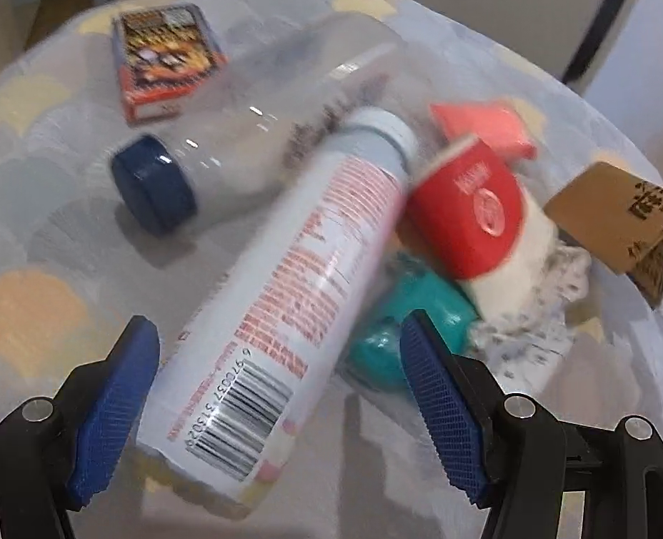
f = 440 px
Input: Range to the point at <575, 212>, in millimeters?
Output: 211 mm
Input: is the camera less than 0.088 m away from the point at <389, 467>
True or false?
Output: False
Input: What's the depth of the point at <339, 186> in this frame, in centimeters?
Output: 15.8 cm
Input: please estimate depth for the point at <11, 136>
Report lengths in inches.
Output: 7.2 in
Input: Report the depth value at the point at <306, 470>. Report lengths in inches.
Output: 6.0 in
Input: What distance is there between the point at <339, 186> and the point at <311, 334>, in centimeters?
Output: 5.8 cm
